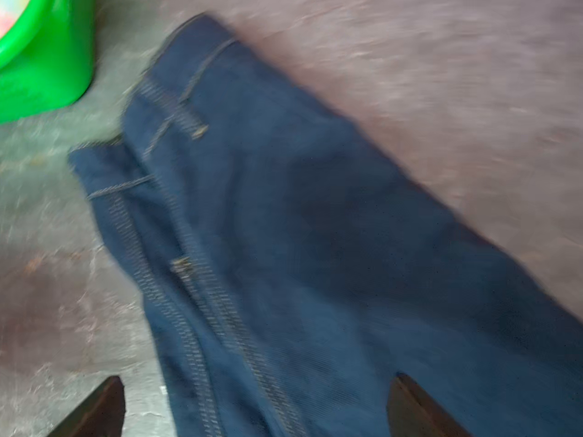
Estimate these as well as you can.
Please say distance from gripper finger tip until the green plastic basket at pixel <29, 74>. In centimetres, please.
29.5 centimetres.
